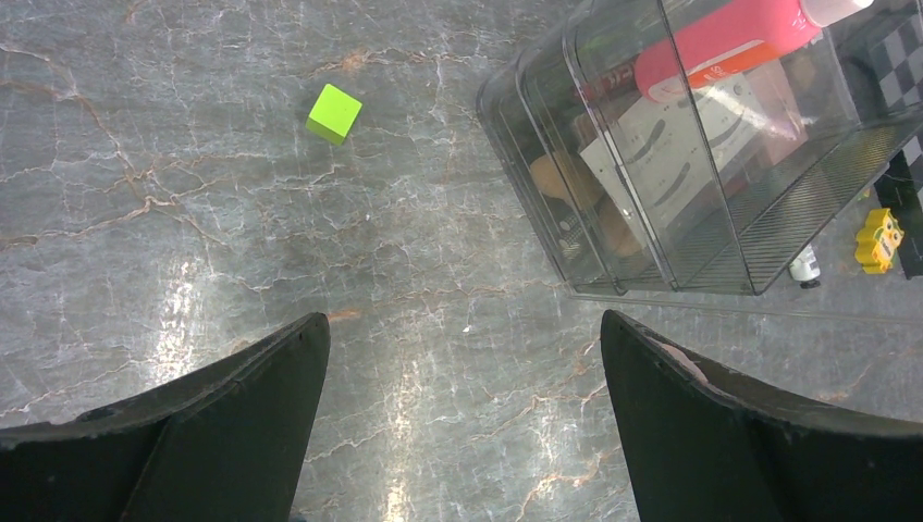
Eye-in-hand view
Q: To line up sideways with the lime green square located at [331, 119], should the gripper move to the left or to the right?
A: left
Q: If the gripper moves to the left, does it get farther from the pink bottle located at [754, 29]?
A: yes
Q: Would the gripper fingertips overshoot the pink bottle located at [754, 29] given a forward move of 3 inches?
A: no
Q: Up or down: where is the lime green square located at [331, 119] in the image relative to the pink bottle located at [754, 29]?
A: down
